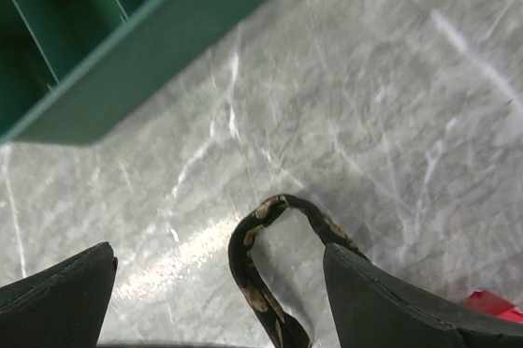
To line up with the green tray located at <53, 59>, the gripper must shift left.
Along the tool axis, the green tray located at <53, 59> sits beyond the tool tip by 14 cm.
